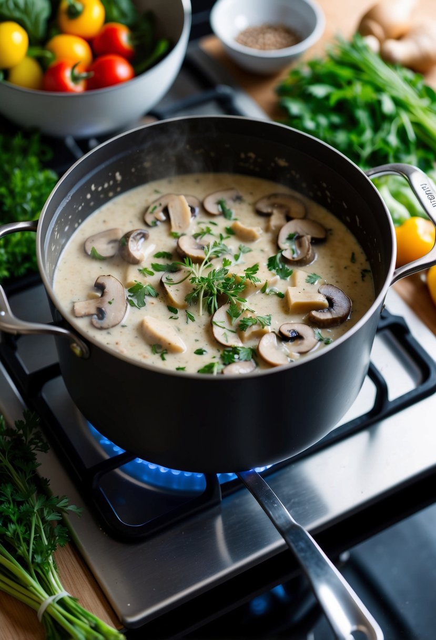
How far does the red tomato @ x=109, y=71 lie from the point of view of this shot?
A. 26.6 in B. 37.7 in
B
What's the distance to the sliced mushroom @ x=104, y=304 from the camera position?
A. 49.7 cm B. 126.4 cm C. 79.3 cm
C
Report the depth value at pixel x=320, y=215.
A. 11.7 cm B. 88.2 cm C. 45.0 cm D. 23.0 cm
B
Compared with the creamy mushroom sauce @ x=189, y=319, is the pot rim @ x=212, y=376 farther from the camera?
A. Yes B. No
B
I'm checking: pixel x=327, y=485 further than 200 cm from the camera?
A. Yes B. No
B
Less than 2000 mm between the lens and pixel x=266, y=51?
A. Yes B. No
A
